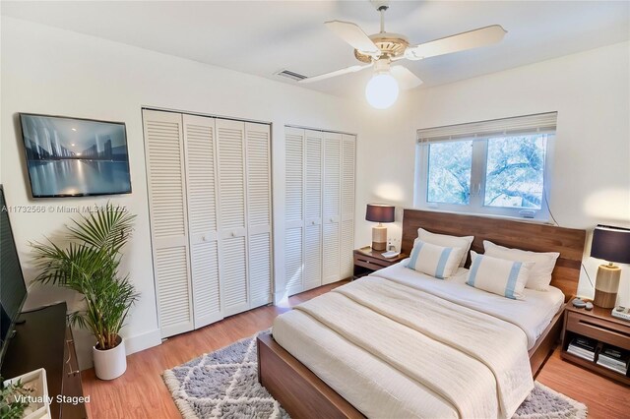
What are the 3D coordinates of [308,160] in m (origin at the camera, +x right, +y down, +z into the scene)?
(-0.08, -0.58, 3.47)

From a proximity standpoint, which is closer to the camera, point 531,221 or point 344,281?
point 531,221

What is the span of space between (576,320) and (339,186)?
8.47 feet

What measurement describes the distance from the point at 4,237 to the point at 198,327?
167 cm

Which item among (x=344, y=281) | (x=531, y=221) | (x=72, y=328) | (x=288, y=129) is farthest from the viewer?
(x=344, y=281)

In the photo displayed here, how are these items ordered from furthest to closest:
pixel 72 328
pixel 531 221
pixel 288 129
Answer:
pixel 288 129 > pixel 531 221 > pixel 72 328

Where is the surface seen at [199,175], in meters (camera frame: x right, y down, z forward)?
(-1.06, -0.31, 2.70)

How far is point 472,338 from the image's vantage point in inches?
68.3

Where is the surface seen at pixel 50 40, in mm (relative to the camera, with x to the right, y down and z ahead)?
(-1751, -1119, 1946)

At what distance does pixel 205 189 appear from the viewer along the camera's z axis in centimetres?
275

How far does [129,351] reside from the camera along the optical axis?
8.05ft

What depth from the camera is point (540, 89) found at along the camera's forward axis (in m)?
2.60

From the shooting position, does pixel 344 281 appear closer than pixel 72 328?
No

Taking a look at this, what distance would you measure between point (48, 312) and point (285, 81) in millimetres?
2716

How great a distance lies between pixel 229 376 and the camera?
221 centimetres

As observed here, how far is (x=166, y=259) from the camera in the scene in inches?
102

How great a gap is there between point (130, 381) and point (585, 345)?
3484mm

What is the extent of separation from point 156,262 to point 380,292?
6.31 ft

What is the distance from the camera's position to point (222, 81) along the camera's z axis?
2.72m

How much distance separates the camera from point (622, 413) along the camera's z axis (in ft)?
6.14

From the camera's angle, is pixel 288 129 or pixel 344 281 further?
pixel 344 281

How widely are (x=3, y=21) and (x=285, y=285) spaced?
307 cm

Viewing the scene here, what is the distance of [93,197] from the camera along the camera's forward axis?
2.17 metres
